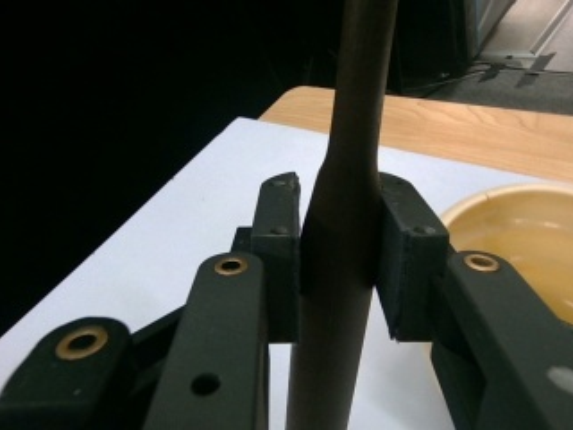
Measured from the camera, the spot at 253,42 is 1280 mm away.
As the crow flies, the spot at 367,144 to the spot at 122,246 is 402 mm.
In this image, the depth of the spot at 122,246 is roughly 431 mm.
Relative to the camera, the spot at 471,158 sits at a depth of 352 mm.
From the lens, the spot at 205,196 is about 435 mm away.
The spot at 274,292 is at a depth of 79 mm.
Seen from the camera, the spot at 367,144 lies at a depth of 83 mm.
